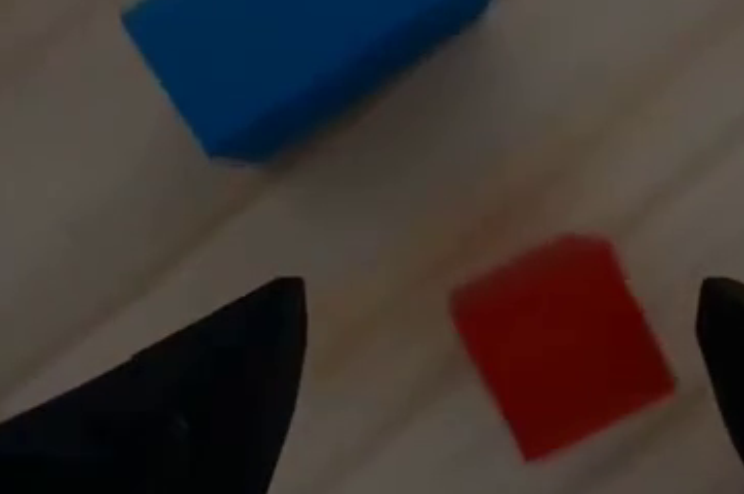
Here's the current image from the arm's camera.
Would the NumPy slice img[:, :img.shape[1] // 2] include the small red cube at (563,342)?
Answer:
No
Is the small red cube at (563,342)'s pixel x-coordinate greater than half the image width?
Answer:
Yes
